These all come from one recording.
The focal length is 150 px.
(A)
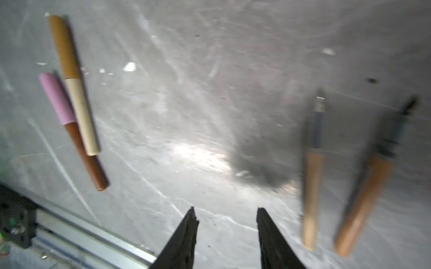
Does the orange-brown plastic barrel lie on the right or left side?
left
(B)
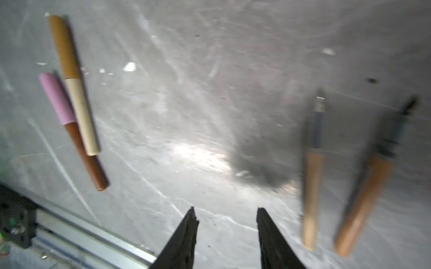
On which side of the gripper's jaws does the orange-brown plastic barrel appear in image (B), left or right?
left
